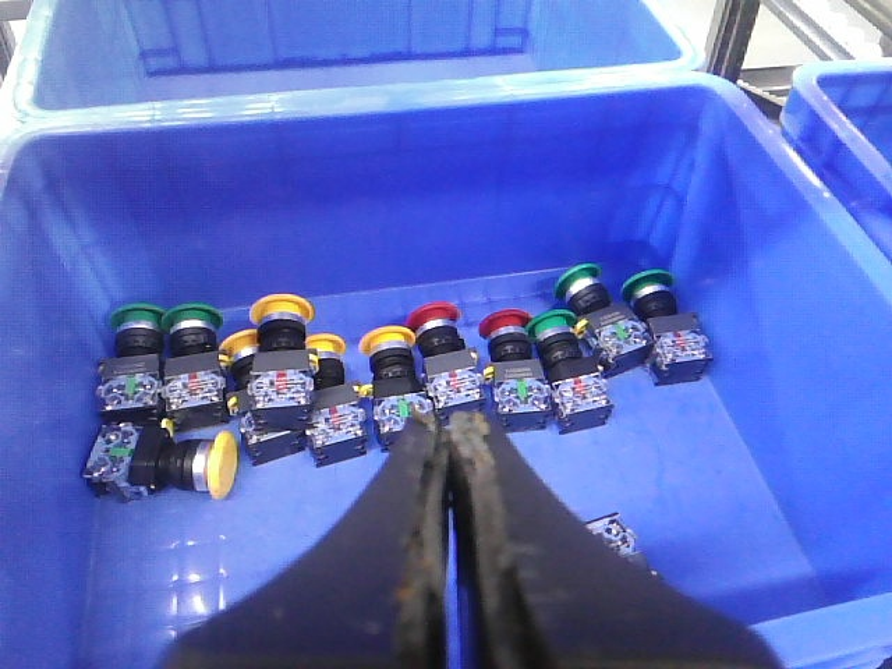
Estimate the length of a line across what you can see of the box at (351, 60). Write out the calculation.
True size ≈ 42.4 cm
Edge pixels: (17, 60), (700, 60)
Size in pixels = 700 - 17 = 683 px
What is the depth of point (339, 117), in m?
0.393
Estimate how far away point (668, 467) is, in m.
0.432
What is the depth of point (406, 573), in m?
0.068
